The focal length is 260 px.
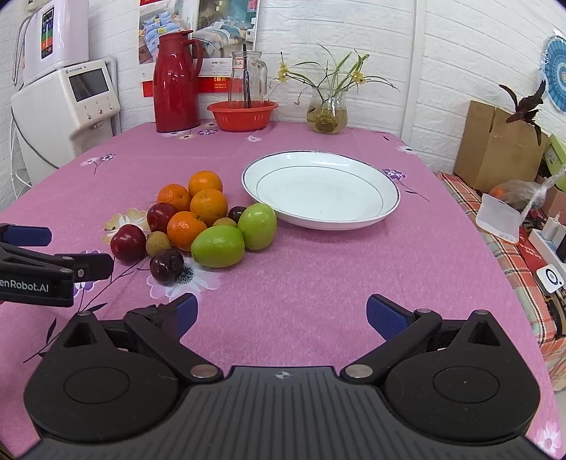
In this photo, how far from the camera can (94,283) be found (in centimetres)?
20.7

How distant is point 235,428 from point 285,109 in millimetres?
781

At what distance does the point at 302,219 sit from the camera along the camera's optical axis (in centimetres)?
25.8

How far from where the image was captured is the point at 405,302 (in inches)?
8.23

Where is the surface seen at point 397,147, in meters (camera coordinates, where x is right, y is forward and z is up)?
(0.280, 0.588, 0.206)

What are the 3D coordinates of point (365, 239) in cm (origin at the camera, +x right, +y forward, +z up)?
(8.9, 28.2, -0.9)

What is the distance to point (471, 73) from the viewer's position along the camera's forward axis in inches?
21.17

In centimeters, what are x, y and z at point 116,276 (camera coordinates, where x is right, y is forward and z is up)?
(-16.5, 21.9, -4.5)

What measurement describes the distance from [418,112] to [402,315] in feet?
2.497

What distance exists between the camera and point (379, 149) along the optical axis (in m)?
0.558

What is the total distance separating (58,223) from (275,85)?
0.641 m

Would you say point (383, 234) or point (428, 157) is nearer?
point (383, 234)

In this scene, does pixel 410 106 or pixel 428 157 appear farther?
pixel 428 157

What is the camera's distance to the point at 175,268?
0.712ft

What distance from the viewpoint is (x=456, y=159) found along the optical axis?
706mm

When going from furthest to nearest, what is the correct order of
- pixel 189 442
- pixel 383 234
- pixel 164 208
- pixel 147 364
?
pixel 383 234 > pixel 164 208 > pixel 147 364 > pixel 189 442

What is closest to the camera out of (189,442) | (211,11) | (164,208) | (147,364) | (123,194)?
(189,442)

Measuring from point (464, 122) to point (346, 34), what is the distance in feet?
1.470

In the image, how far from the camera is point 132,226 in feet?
0.773

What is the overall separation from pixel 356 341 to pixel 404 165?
0.420 meters

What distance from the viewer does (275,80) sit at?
66.5 centimetres

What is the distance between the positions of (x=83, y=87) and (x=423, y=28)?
3.367ft

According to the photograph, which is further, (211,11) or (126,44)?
(126,44)
